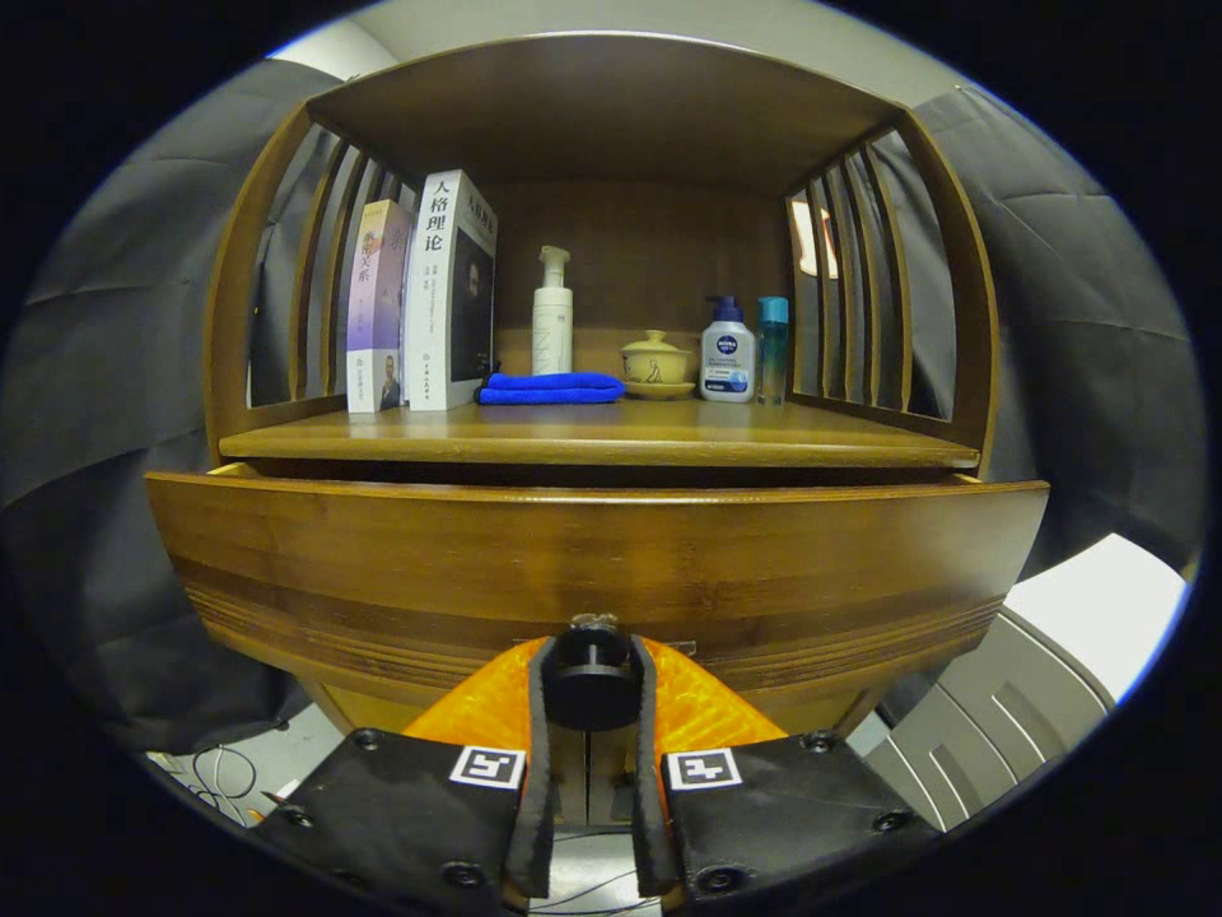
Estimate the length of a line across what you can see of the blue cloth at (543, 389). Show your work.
Real span ~ 13.5 cm
Endpoints: (481, 389), (624, 389)
Span in pixels = 624 - 481 = 143 px
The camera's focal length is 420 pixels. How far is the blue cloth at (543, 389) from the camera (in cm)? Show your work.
Distance from the camera = focal length * real span / span in pixels = 420 * 13.5 / 143 = 39.7 cm
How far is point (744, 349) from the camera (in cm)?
42.9
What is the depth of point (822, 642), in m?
0.173
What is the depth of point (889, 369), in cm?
31.2
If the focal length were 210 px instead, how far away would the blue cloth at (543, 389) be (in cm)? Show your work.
Distance from the camera = focal length * real span / span in pixels = 210 * 13.5 / 143 = 19.8 cm
